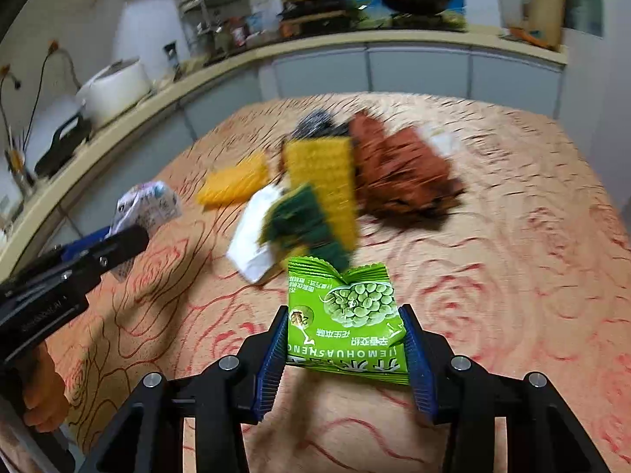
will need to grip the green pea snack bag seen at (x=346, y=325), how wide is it Roughly 4.4 cm.
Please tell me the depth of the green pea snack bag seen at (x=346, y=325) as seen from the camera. Roughly 10.0 cm.
